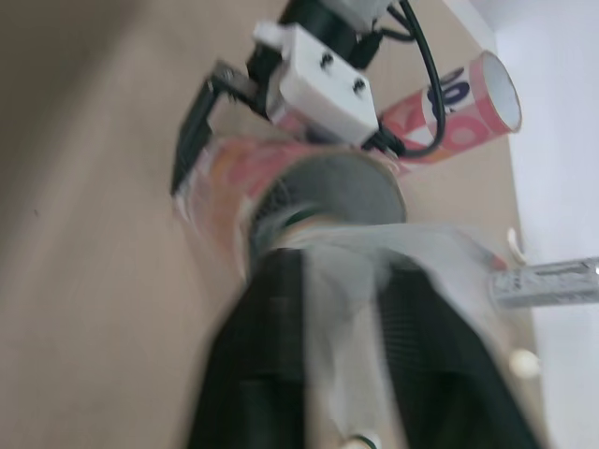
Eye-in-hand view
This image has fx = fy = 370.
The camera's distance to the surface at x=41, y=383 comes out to 7 in.
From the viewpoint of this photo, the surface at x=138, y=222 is 9 in away.
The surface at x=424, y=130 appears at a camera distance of 13 in.
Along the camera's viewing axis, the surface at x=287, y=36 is 6 in out.
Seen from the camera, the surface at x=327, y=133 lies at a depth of 7 in.
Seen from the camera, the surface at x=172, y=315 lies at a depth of 9 in.
